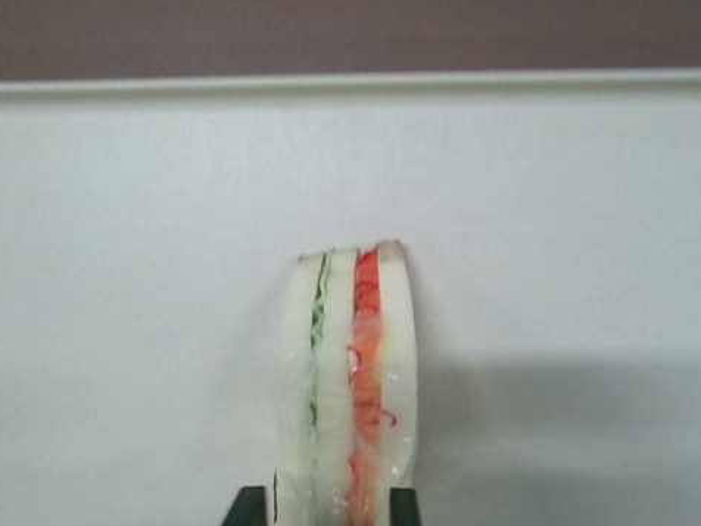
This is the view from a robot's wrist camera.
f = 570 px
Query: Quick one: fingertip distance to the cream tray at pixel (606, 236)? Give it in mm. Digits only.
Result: 166
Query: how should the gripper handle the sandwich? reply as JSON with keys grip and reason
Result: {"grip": "gentle, low force", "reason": "soft bread squashes easily and filling could squeeze out"}
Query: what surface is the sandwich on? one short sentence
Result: It's on a plain, off-white surface with a raised rim, like a tray.
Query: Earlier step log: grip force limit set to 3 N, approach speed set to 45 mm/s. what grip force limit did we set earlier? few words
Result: 3 N
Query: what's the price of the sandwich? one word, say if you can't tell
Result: Unknown
